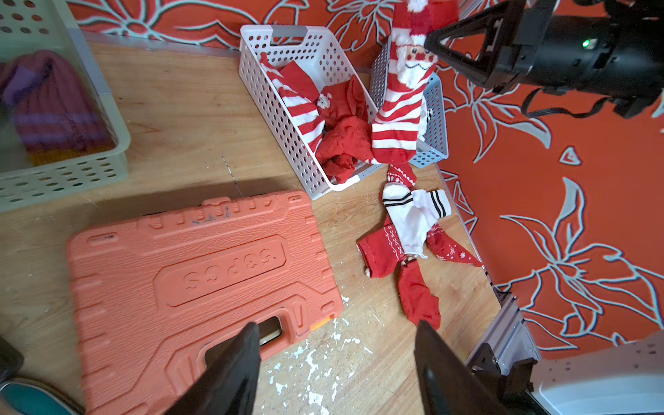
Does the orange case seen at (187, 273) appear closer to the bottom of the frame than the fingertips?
No.
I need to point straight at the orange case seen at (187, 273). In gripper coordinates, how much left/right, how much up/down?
16.3 cm left, 9.4 cm down.
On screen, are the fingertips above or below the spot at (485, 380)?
Above.
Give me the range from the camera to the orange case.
25.5 cm.
